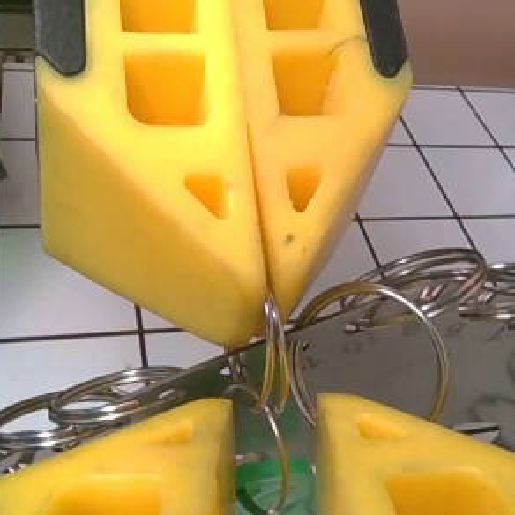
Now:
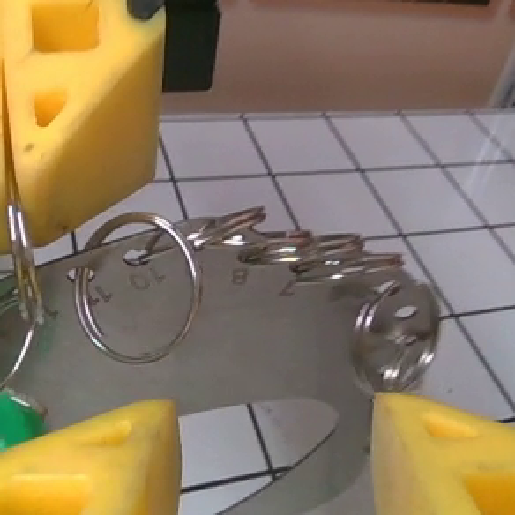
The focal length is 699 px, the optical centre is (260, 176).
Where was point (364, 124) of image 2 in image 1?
[422, 97]
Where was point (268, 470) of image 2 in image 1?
hidden
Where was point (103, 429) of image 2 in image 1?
on the gripper
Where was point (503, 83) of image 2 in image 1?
out of view
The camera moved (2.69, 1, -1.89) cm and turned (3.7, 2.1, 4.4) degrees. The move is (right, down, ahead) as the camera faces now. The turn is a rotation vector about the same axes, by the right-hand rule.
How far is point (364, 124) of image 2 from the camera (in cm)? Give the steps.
In image 1: (422, 97)
Lens distortion: small
Corrected for the turn = (422, 97) rotated by (-3.7, -2.1, -4.4) degrees = (390, 132)
Shift in x = 390 − 364 = 26 px
Pixels from centre = 390 − 260 = 130 px
Depth = (focal length × move right − pixels from centre × move ahead) / shift = (699 × 2.69 − 130 × (-1.89)) / 26 = (1880.31 − (-245.7)) / 26 = 2126.01 / 26 = 81.8 cm
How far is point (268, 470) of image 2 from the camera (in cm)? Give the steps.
In image 1: hidden, so can't triangulate
Estimated depth ≈ 44.9 cm
